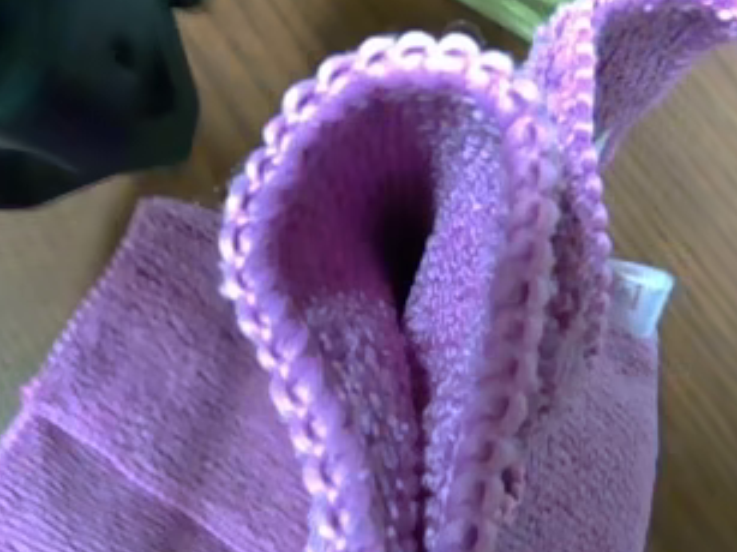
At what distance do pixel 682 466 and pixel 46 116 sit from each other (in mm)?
215

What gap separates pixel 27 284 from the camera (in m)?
0.217

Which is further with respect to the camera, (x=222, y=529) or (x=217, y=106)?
(x=217, y=106)

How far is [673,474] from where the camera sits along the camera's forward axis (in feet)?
0.744

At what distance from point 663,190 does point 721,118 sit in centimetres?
4.2

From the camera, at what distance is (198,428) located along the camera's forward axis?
0.639 ft

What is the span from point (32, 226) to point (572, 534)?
17.3 centimetres

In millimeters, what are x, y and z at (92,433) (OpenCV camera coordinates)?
(-68, 39, 190)

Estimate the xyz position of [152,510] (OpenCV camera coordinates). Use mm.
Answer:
(-53, 57, 187)

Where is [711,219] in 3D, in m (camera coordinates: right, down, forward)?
(0.117, -0.019, 0.264)

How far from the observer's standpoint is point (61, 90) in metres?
0.066

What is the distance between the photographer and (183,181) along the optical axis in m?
0.236

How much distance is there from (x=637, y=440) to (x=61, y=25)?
0.661ft

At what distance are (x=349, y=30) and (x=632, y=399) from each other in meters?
0.152

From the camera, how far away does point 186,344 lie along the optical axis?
0.202 meters

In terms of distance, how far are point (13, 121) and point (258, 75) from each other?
20.1cm

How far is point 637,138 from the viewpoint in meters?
0.272

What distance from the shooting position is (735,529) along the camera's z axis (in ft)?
0.733

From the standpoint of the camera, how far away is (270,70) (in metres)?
0.257
